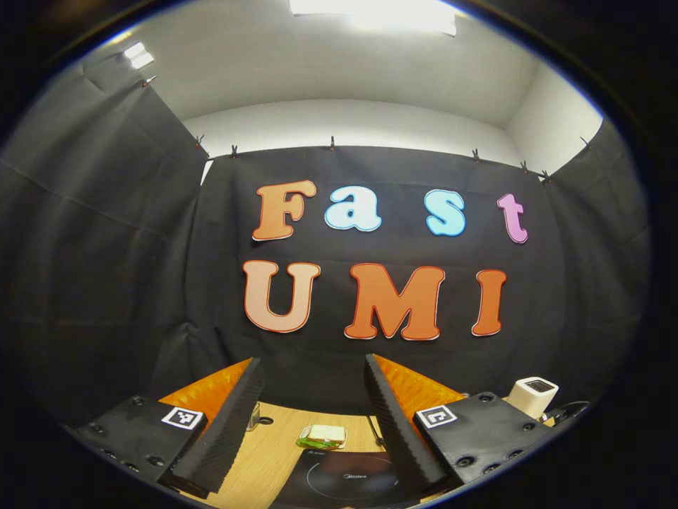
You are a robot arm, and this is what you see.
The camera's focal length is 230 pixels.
Please report the distance between the lens and the spot at (393, 336). Answer in inches. Tell me briefly.
Answer: Around 28.3 inches.
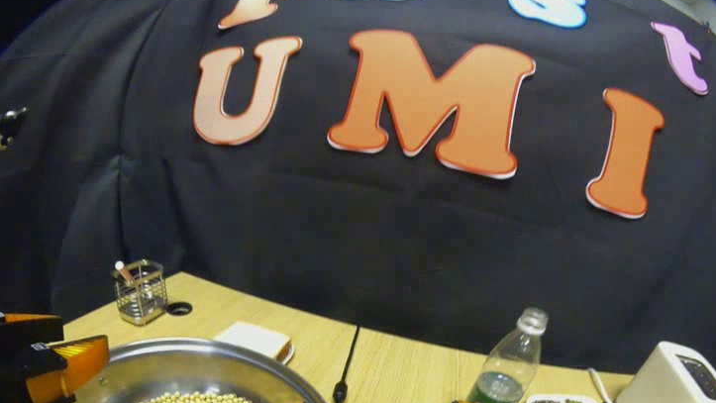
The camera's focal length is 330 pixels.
Please report the distance between the lens and the pot at (181, 359). Answer in inches. Tell me briefly.
Answer: Around 9.6 inches.
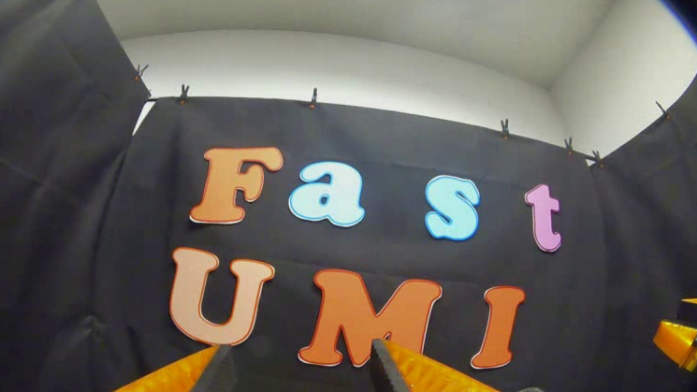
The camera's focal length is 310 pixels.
Please report the distance between the lens and the spot at (478, 137). Answer in inches. Tell me briefly.
Answer: Around 39.8 inches.
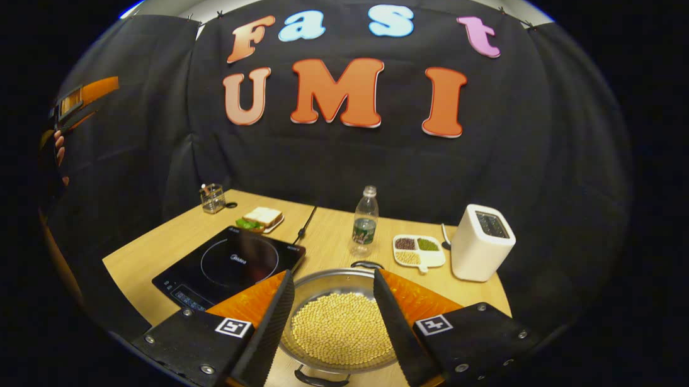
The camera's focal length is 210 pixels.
Please report the distance between the lens and the spot at (465, 167). Answer in inches. Tell me briefly.
Answer: Around 26.5 inches.
